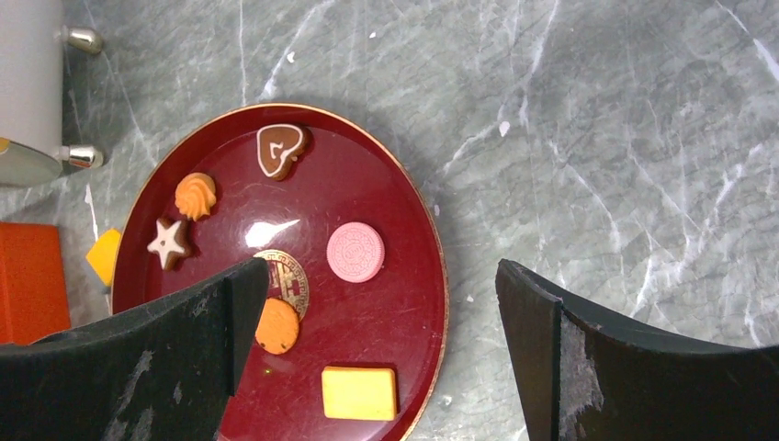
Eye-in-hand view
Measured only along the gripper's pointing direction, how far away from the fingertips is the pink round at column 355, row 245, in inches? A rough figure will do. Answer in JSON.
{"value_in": 4}
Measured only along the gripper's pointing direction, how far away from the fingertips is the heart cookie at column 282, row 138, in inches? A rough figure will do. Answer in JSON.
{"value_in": 7}
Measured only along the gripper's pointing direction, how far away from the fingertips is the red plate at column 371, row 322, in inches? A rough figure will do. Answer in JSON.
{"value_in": 2}
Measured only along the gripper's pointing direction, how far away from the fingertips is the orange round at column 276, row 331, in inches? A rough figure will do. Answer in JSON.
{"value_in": 2}
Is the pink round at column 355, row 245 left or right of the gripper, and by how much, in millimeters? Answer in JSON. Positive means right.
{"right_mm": -25}
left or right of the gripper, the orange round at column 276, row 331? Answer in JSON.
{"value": "left"}
